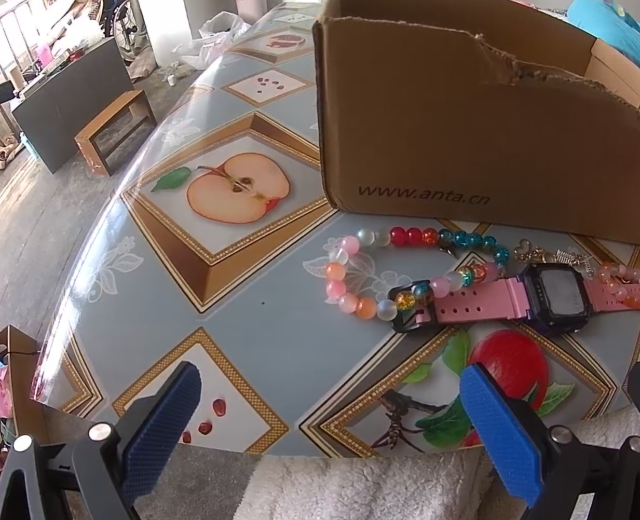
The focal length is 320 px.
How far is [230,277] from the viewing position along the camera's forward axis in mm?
168

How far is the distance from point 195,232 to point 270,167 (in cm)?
6.9

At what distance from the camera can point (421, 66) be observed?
0.104 meters

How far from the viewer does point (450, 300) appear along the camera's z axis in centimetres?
14.7

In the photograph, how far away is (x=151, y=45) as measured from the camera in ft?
4.784

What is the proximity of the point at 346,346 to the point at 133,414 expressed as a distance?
100 millimetres

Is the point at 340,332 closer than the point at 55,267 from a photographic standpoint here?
Yes

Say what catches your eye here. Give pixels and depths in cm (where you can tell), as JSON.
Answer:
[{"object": "orange-pink bead bracelet", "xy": [627, 288]}, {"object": "multicoloured bead bracelet", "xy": [368, 267]}, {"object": "open cardboard box", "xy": [482, 137], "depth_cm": 12.8}, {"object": "low bench", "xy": [113, 132], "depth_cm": 107.7}, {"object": "round table", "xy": [233, 262], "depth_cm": 17.3}, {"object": "pink watch", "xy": [555, 293], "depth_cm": 13.8}]

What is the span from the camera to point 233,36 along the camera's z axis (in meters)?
1.381

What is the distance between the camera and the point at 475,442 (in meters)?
0.119

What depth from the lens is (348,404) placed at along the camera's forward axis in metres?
0.132

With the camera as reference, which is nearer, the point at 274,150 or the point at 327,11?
the point at 327,11

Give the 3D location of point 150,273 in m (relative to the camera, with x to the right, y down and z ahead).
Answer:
(-0.100, 0.007, 0.169)

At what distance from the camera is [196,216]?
7.52 inches

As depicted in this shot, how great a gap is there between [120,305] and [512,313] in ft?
0.708

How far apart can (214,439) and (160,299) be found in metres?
0.081

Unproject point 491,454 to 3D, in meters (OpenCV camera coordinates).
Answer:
(0.052, 0.058, 0.073)

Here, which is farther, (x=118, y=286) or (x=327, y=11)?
(x=118, y=286)
